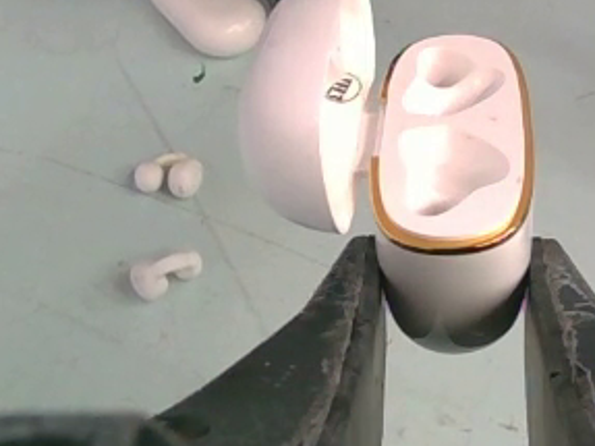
> From where the camera sits, does the point at x=19, y=13 lie nearer than the open white charging case located at x=450, y=193? (yes/no)
no
> Give me the range from the camera to the point at x=21, y=364. Round it.
I'd say 14 inches.
> What's the distance to the point at x=438, y=442 from the camera position? Round it.
Approximately 13 inches.
